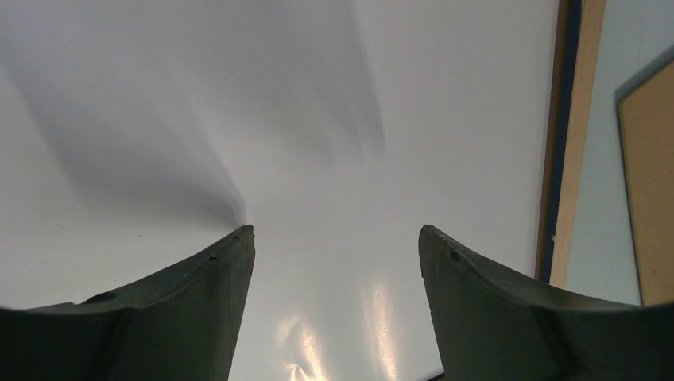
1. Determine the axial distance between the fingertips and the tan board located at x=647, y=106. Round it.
11 cm
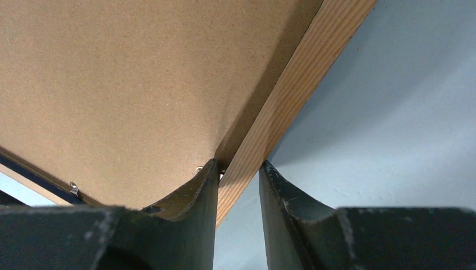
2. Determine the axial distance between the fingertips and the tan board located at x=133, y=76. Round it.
3 cm
